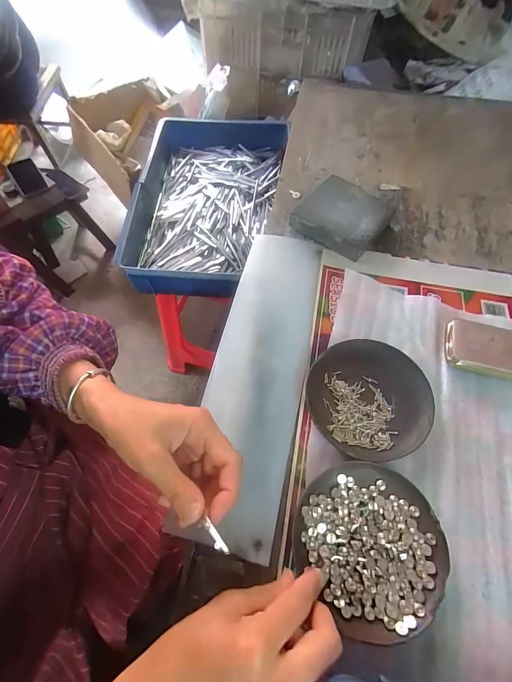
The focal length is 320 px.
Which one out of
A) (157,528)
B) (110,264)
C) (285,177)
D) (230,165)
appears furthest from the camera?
(110,264)

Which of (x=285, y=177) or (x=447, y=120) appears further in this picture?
(x=447, y=120)

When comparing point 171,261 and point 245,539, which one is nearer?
point 245,539

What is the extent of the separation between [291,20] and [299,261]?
0.98 metres

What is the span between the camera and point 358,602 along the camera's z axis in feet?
0.79

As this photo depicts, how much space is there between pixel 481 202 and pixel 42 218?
1.16 metres

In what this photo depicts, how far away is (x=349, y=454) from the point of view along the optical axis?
0.930ft

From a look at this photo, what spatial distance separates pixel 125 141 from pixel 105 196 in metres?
0.36

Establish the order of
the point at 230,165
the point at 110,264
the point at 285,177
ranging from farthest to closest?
the point at 110,264
the point at 230,165
the point at 285,177

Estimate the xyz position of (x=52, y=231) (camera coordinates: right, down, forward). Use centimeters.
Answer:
(-79.0, -42.4, 125.3)

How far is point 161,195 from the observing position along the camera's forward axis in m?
0.65

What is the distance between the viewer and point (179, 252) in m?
0.58

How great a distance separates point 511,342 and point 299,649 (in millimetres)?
331

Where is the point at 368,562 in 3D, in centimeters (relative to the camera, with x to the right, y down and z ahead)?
(8.7, 17.1, 25.0)

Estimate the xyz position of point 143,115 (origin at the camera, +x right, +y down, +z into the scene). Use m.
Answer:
(-0.359, -0.716, 1.028)

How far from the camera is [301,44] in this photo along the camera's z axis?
1.00 meters

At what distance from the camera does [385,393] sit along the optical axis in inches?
12.57

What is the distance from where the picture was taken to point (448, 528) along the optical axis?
0.27 m

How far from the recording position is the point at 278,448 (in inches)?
11.79

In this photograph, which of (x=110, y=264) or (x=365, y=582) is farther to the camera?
(x=110, y=264)

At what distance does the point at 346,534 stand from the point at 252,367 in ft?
0.54

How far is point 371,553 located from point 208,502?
5.28 inches

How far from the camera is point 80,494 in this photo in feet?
1.04
